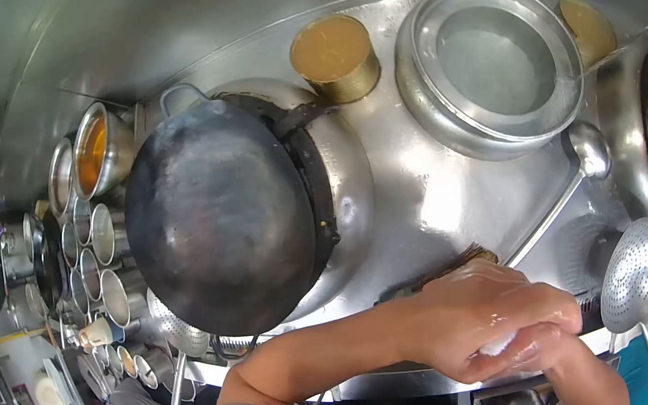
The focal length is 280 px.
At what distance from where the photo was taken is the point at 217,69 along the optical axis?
707 mm

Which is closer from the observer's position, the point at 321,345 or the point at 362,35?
the point at 321,345

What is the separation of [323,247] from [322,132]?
0.202 metres

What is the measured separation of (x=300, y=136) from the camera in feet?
1.573

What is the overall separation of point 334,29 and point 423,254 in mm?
487

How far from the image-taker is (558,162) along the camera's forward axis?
45.2cm

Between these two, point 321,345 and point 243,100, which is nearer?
point 321,345

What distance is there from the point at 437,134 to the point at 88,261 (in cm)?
115.7

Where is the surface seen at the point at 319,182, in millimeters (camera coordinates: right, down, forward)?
(-8, -34, 481)

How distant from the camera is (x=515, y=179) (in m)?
0.487

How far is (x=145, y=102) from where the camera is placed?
0.780 metres

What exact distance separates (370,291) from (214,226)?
376mm

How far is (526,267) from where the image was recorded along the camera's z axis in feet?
1.505

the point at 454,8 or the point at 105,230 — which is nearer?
the point at 454,8

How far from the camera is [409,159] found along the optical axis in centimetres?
118.5

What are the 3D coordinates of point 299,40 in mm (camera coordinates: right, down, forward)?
(-54, -324, 496)

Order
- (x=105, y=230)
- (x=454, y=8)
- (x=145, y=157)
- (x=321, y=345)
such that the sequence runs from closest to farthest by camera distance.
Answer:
(x=321, y=345), (x=454, y=8), (x=145, y=157), (x=105, y=230)

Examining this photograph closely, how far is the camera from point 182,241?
0.604m

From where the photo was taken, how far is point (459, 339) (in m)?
0.139

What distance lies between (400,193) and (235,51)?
0.582m

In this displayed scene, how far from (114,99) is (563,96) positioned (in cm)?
123.8

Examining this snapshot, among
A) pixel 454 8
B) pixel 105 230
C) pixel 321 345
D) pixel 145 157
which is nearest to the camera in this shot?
pixel 321 345

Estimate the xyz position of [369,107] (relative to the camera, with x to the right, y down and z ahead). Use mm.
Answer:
(97, -209, 591)
